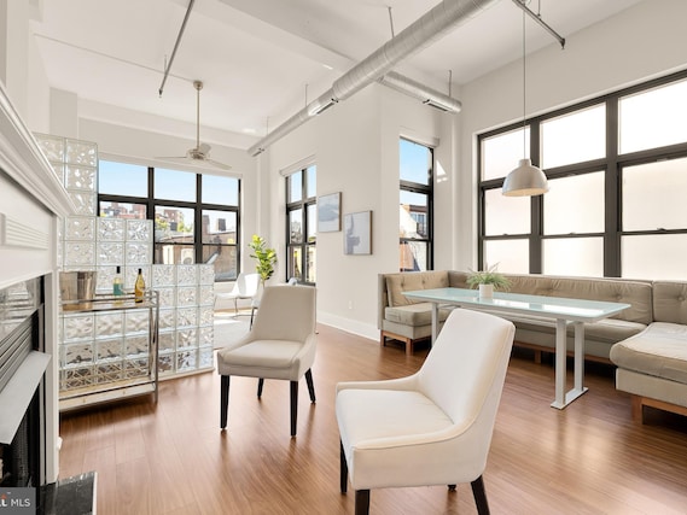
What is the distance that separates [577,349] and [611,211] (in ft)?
6.88

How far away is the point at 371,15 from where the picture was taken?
362 cm

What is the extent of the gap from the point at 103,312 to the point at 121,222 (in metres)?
0.73

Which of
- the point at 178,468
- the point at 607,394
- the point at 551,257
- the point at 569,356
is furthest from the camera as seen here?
the point at 551,257

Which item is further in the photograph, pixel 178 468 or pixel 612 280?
pixel 612 280

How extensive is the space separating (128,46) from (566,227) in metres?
5.94

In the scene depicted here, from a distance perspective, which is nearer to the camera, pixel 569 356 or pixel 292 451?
pixel 292 451

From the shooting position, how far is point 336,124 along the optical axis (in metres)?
5.55

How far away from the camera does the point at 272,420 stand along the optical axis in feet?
7.70

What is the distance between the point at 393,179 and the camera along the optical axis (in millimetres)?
4852

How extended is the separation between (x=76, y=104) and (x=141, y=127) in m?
1.08

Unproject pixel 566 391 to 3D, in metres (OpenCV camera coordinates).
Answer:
(1.88, 1.13, 2.91)

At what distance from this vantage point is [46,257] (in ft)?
4.44

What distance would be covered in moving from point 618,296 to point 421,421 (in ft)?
11.2

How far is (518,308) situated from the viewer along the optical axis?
277 centimetres

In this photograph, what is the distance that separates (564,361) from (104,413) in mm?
3453

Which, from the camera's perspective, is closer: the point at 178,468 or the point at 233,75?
the point at 178,468

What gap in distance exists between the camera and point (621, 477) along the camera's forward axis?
1.77 metres

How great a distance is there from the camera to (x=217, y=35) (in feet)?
12.9

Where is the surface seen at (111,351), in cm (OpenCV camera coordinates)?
(-183, 74, 266)

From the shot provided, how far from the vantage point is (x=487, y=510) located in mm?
1324

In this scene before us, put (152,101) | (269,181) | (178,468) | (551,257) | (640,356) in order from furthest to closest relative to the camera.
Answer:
(269,181), (152,101), (551,257), (640,356), (178,468)

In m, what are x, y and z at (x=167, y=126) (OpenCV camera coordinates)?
(-3.33, -2.48, 6.37)
